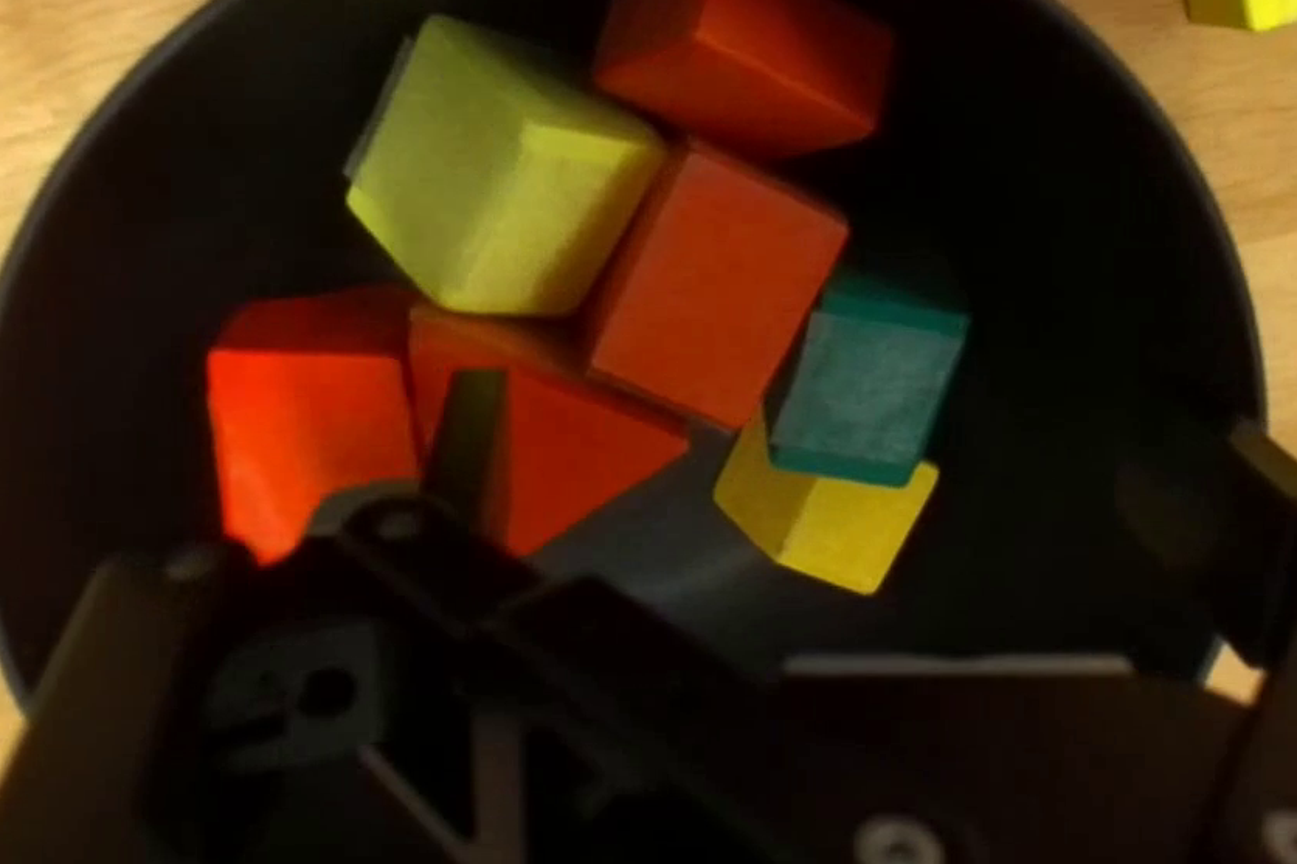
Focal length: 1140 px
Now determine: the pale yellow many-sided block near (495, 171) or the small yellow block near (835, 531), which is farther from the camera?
The small yellow block.
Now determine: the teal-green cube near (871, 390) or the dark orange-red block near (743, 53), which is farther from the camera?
The teal-green cube.
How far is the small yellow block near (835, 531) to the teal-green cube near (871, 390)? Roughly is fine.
3 cm.
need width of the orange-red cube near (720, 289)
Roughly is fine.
3 cm.
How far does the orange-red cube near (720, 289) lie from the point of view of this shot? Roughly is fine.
16 cm.
